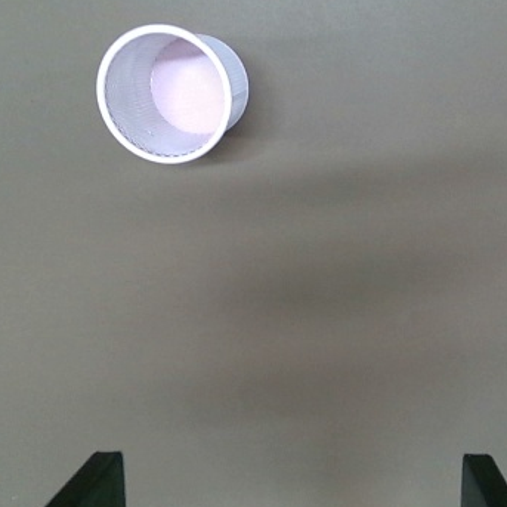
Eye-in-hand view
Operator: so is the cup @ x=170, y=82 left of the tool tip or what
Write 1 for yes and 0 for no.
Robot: 1
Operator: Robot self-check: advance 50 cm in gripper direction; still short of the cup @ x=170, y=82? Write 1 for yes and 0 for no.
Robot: 0
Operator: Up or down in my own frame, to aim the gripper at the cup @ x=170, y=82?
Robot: up
